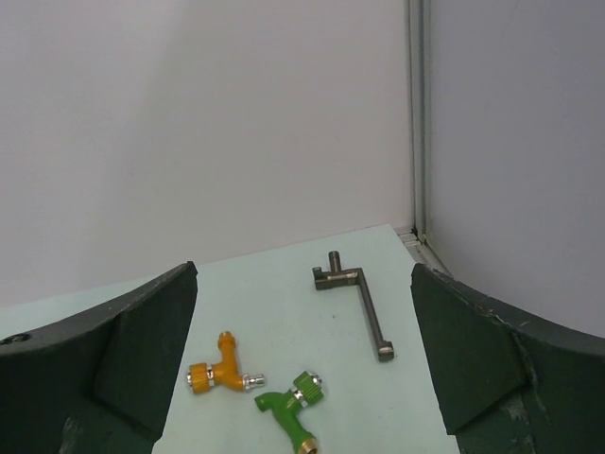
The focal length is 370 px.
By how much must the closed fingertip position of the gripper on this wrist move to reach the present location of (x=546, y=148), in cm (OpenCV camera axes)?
(25.6, -10.3, 23.8)

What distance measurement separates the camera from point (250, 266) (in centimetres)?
75.1

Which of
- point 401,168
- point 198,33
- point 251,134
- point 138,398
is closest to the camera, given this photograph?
point 138,398

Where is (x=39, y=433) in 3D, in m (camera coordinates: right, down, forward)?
(-0.048, 0.037, 0.066)

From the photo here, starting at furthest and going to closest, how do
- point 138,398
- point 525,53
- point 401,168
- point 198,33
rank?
point 401,168
point 198,33
point 525,53
point 138,398

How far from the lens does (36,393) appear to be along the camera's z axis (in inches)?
2.43

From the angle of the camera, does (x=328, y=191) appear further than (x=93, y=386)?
Yes

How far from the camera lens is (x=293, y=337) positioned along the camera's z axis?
570mm

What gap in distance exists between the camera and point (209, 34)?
0.574 meters

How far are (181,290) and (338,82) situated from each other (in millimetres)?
585

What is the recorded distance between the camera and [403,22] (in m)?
0.602

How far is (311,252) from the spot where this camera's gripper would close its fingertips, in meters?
0.606

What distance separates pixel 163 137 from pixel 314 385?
47.8 centimetres

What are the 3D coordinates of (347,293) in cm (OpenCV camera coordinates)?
(7.0, 11.0, 63.5)

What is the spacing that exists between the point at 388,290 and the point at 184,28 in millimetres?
530

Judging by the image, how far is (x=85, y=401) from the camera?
0.245 ft

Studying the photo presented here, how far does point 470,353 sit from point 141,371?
3.48 inches

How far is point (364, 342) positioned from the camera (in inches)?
21.23

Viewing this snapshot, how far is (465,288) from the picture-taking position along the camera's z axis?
113mm

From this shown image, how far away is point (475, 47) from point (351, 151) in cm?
28.2

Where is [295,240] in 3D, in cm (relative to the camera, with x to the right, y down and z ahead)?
(-2.4, 2.3, 79.1)

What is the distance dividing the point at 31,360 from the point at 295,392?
0.436 m

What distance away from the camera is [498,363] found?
0.083m

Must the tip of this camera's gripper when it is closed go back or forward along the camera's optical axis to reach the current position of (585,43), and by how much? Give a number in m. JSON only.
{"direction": "forward", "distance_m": 0.168}

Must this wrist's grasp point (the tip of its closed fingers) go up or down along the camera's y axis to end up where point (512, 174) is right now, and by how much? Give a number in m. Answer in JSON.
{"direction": "up", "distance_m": 0.085}

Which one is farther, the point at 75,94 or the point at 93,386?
the point at 75,94

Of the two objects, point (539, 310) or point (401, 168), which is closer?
point (539, 310)
